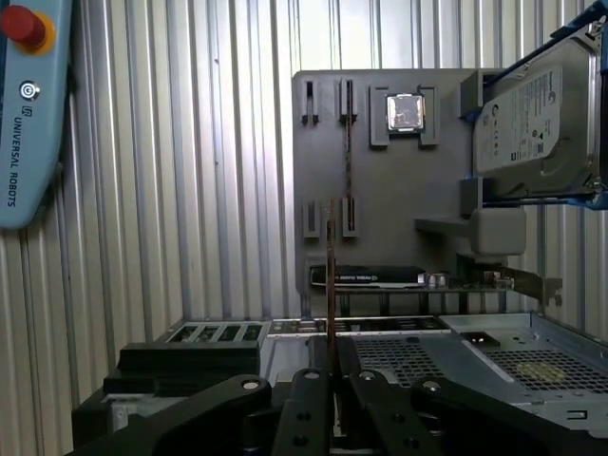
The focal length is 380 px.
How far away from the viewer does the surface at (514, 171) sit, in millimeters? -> 288 millimeters
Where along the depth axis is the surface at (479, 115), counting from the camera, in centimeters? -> 33.7 centimeters
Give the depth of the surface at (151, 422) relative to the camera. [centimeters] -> 8.5 centimeters
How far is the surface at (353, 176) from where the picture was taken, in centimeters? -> 35.8 centimeters
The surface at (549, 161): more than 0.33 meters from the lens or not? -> No
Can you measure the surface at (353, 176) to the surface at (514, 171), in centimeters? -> 13.5 centimeters
